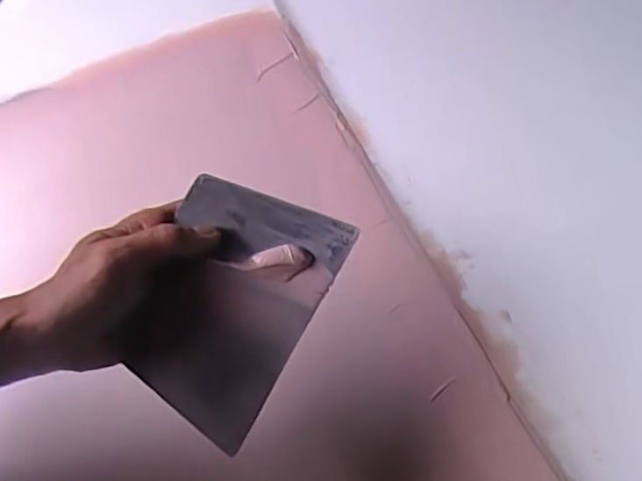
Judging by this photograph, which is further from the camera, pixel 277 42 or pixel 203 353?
pixel 277 42

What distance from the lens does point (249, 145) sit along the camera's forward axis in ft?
1.970

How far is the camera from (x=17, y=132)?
647mm

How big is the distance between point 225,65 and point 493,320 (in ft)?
1.146

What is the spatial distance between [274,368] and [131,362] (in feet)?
0.259

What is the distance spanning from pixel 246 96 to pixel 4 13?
0.890m

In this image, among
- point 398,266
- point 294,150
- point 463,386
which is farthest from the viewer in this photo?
point 294,150

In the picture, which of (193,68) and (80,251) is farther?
(193,68)

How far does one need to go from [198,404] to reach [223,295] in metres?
0.061

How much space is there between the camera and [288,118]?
0.600m

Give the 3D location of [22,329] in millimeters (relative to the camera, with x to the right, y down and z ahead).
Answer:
(-157, 47, 331)

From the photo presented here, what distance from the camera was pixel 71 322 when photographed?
32.9 cm

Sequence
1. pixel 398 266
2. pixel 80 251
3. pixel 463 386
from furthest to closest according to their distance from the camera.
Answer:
pixel 398 266 > pixel 463 386 > pixel 80 251

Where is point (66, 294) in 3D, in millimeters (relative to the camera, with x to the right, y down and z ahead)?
(-131, 28, 323)

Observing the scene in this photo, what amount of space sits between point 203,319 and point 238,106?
30.7 cm

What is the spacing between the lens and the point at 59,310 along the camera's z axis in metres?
0.324

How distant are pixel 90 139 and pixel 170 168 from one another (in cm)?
8.7

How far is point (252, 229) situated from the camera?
354 millimetres

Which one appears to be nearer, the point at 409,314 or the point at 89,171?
the point at 409,314

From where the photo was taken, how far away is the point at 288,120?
0.601 metres

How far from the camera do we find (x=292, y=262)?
349mm

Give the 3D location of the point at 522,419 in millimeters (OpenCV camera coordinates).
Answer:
(134, 120, 419)

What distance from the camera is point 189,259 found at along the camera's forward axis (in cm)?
34.6
